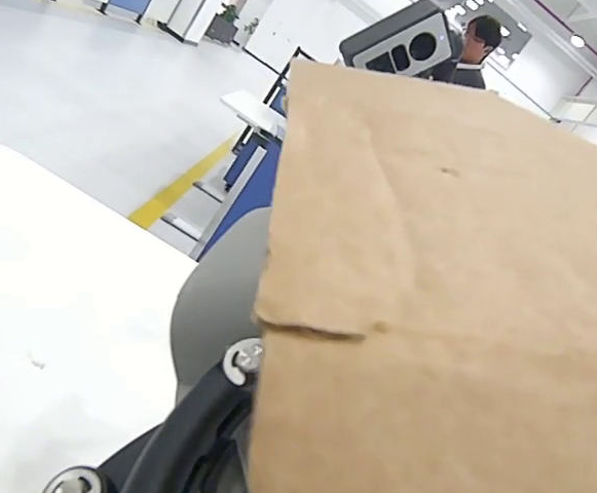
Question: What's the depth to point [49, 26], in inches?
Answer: approx. 156.6 inches

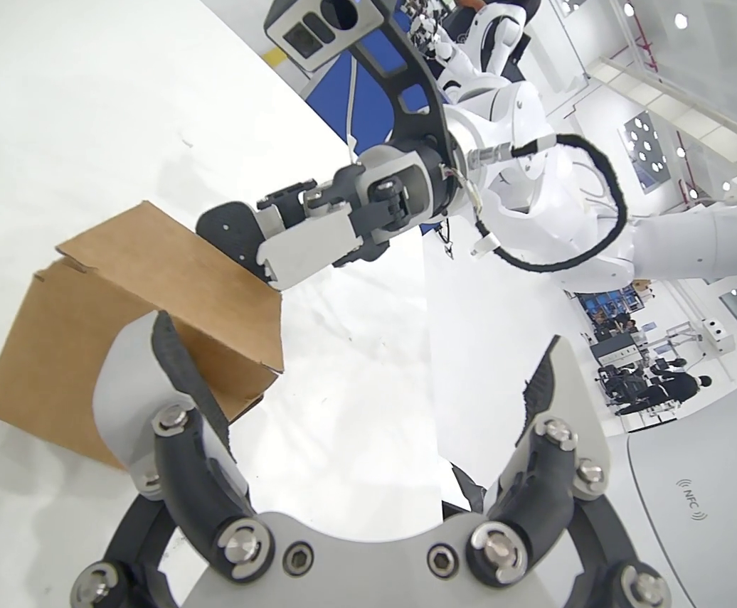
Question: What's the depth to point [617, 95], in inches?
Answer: approx. 241.8 inches

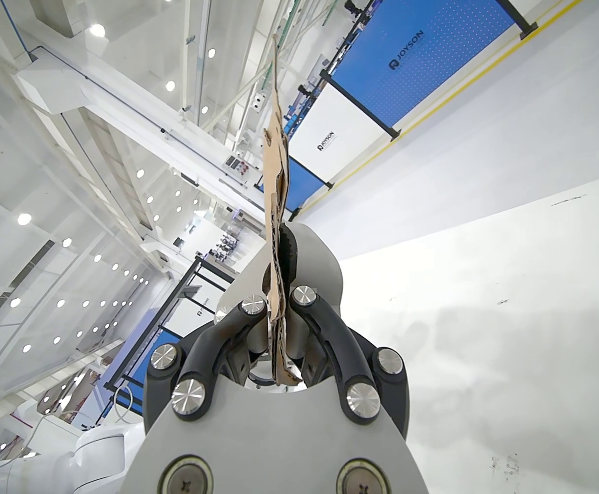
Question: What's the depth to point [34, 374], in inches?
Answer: approx. 162.5 inches

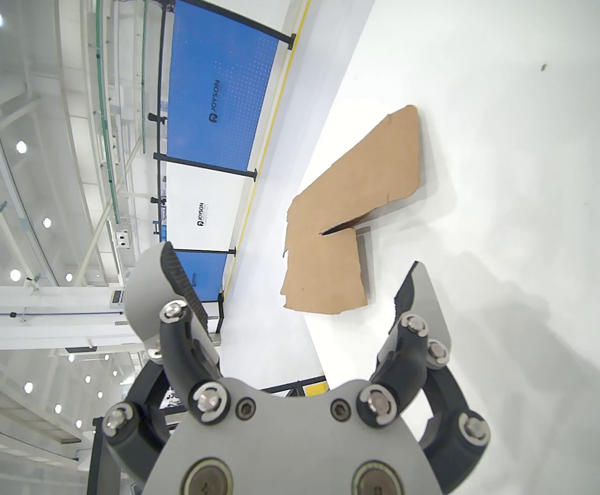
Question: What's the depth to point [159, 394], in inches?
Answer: approx. 3.1 inches

